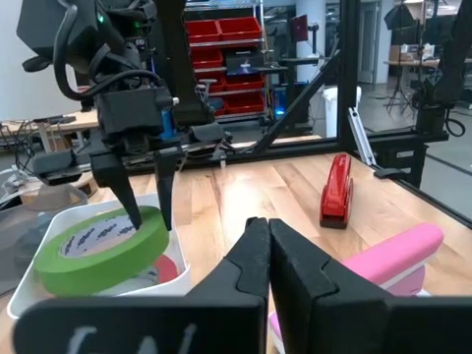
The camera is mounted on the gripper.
Which side should the white tray located at <29, 294> be moved toward, right or left in this photo, to come in line with the gripper?

right

Is the stapler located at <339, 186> to the left or right of the white tray located at <29, 294> in the image?

right

Determine whether the stapler is down or up from the white tray located at <29, 294> in the image.

up

The stapler is fixed. To meet it, should the white tray located at <29, 294> go farther from the camera or closer to the camera? Reply with one of those two words.

farther

